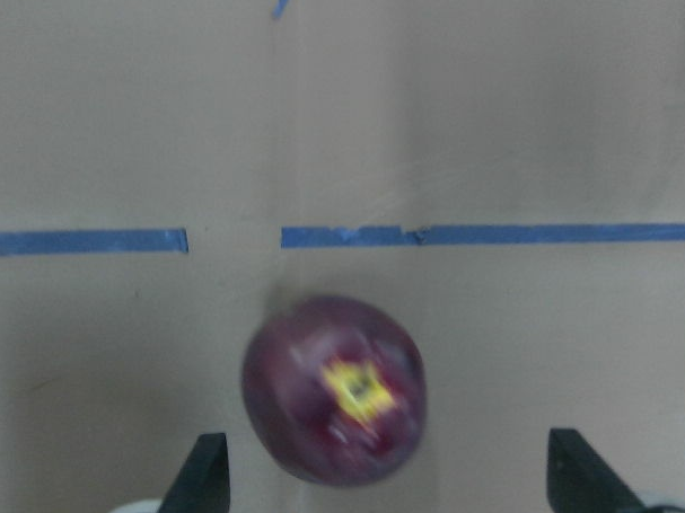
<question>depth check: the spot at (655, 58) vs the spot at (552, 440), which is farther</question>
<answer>spot at (655, 58)</answer>
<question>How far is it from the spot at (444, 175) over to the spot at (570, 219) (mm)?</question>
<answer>76</answer>
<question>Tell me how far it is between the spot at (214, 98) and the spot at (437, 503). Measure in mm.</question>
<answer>231</answer>
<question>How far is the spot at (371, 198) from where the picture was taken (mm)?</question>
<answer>255</answer>
